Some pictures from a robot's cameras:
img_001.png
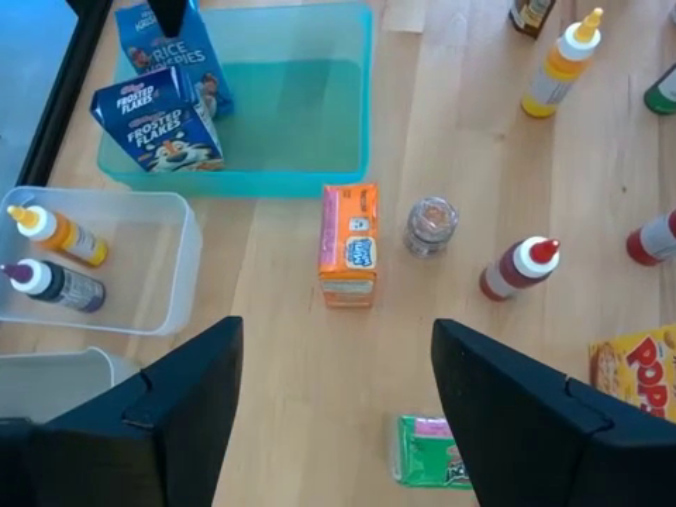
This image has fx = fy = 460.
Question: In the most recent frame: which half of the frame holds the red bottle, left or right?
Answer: right

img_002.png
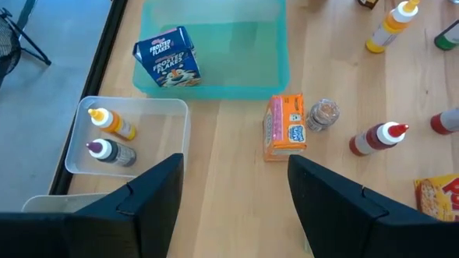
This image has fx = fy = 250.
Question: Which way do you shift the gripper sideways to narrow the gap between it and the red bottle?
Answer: right

